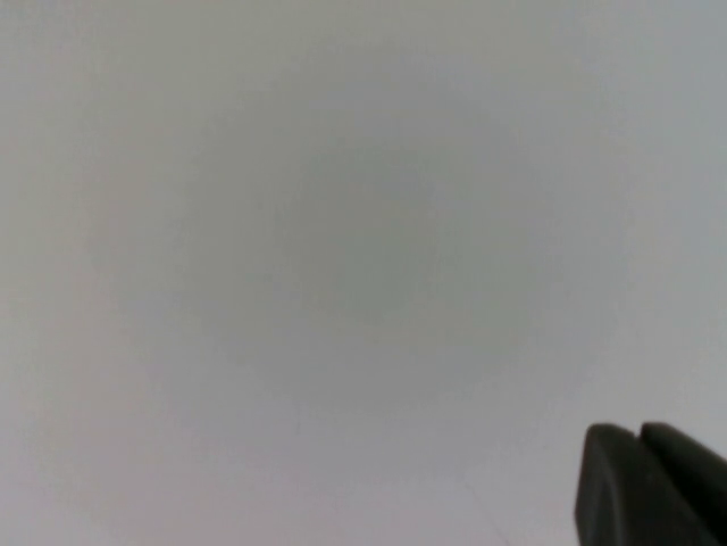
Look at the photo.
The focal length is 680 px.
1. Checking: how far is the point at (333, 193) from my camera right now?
Maybe 0.561 meters.
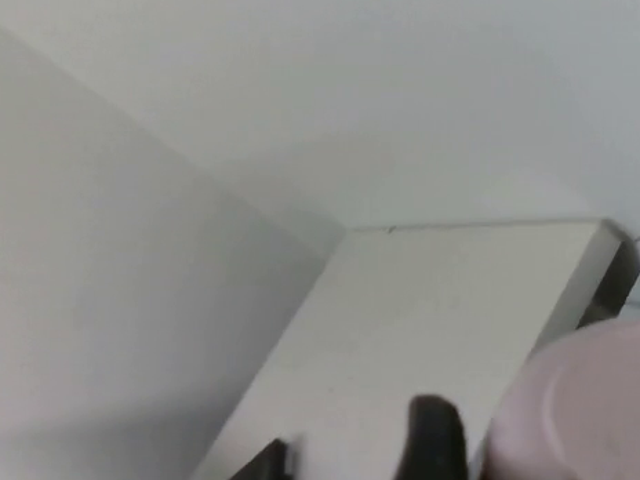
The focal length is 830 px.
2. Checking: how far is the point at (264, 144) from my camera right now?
Maybe 1.039 meters.
